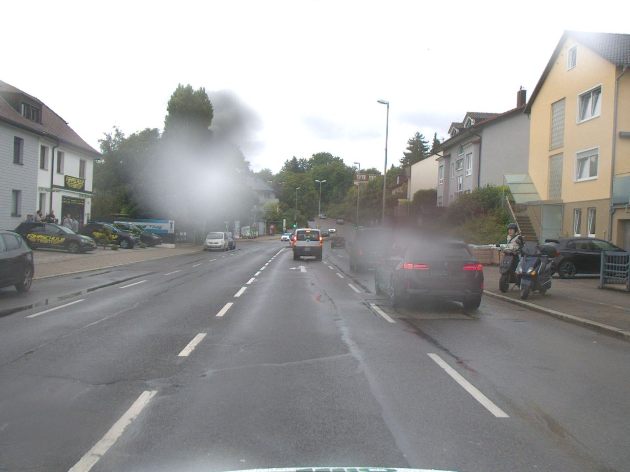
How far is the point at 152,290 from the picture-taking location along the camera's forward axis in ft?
54.4

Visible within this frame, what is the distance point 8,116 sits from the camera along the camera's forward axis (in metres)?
35.0

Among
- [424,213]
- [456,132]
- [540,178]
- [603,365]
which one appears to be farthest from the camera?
[456,132]

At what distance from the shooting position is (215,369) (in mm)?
7167

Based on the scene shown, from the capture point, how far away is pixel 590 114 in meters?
30.7

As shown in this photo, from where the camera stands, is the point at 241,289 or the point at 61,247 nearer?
the point at 241,289

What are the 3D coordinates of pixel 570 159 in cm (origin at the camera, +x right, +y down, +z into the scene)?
(1314, -378, 3274)

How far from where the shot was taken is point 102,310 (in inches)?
485

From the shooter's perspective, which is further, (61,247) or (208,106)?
(208,106)

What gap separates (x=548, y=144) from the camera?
117 feet

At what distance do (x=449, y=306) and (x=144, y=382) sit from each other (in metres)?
7.54

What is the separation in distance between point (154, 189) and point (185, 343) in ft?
156

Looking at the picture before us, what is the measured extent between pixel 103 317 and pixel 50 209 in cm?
3224

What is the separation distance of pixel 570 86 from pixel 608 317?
970 inches

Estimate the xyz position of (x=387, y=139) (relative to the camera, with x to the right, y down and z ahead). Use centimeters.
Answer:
(494, -633, 4349)

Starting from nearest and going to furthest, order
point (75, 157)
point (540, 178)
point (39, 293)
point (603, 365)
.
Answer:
1. point (603, 365)
2. point (39, 293)
3. point (540, 178)
4. point (75, 157)

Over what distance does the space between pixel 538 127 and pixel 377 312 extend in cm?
2798

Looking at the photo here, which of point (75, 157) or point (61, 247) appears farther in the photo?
point (75, 157)

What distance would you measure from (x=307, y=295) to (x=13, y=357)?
8.76m

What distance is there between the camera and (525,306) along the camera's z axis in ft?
46.1

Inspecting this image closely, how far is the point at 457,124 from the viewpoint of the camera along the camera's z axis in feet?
188

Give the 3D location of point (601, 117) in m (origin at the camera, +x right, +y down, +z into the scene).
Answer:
(13.29, -5.23, 29.48)

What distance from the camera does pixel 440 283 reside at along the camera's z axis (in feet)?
41.4
